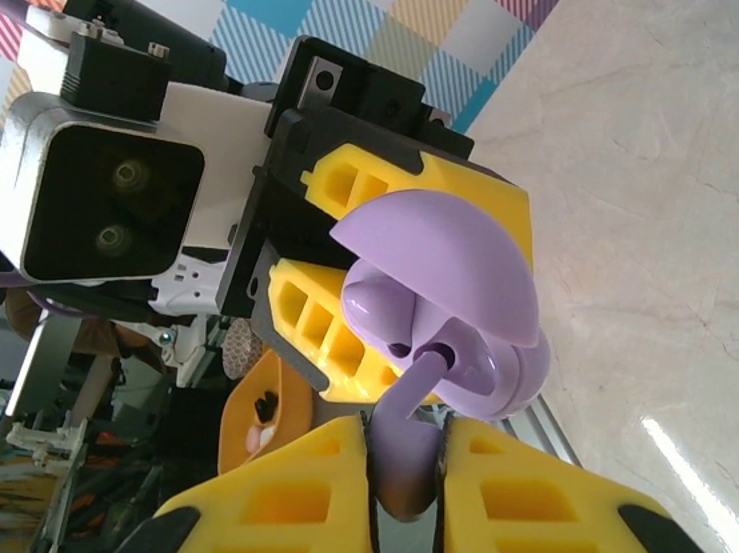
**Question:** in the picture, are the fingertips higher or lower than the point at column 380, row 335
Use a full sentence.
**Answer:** In the picture, the fingertips appear lower than the point at column 380, row 335.

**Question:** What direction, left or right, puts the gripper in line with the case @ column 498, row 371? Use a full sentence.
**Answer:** In the photo, the case @ column 498, row 371 is found to the right of the gripper.

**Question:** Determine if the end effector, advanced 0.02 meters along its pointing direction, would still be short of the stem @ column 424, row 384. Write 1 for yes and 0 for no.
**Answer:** 0

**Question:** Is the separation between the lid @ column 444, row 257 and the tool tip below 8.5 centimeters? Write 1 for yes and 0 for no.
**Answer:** 1

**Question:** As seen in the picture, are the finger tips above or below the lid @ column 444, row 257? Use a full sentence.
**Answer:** The finger tips appear below the lid @ column 444, row 257 in the picture.

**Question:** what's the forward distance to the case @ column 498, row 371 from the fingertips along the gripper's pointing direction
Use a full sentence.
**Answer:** The approach depth from the fingertips to the case @ column 498, row 371 is about 12 millimeters.

